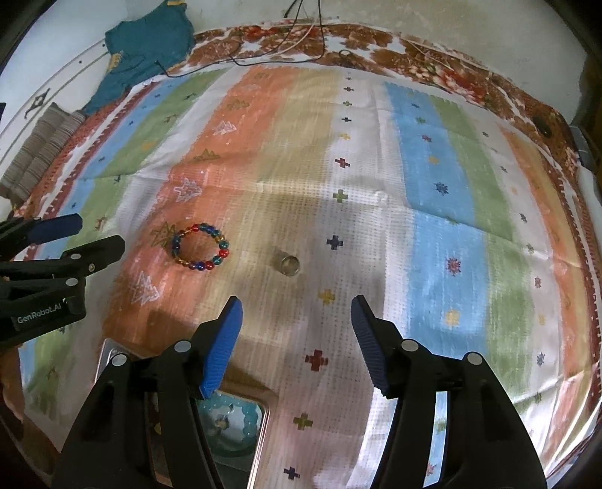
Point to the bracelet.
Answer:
(201,245)

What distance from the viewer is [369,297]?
0.21m

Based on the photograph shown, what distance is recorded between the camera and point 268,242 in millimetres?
237

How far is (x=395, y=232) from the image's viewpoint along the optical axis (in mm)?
236

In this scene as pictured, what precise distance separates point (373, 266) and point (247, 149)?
22.7 cm

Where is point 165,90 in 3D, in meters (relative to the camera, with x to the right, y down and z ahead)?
(-0.350, -0.405, 0.424)

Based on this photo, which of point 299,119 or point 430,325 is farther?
point 299,119

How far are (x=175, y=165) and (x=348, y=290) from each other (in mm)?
286

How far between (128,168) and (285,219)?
0.960ft

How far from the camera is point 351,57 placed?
470 millimetres

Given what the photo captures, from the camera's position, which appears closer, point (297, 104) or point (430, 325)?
point (430, 325)

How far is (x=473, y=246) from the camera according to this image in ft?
0.75

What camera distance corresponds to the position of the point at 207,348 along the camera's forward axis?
0.08m

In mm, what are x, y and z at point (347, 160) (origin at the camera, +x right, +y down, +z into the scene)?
(61, -110, 283)

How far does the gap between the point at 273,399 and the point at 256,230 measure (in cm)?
16.9

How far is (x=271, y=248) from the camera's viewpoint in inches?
9.18

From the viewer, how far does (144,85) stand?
45.5 centimetres

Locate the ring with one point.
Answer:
(289,264)

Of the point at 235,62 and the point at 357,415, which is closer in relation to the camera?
the point at 357,415
